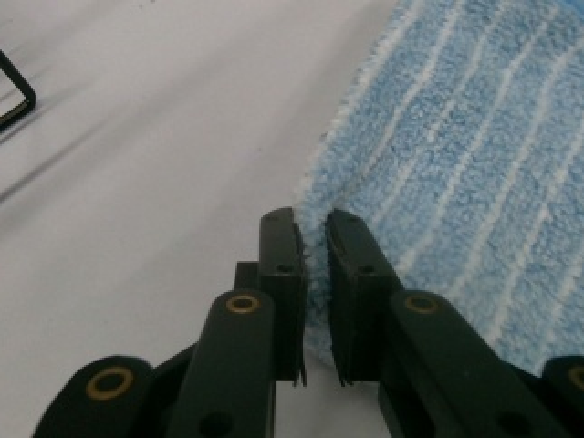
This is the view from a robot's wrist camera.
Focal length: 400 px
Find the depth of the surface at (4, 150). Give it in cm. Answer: It's about 14.1 cm away.
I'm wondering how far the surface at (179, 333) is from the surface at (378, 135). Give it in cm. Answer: Best guess: 8.1 cm.
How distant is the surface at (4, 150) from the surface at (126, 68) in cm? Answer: Estimated: 5.7 cm.
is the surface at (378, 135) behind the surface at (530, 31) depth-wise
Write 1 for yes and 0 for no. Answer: 0
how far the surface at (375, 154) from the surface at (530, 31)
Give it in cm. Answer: Roughly 6.7 cm.
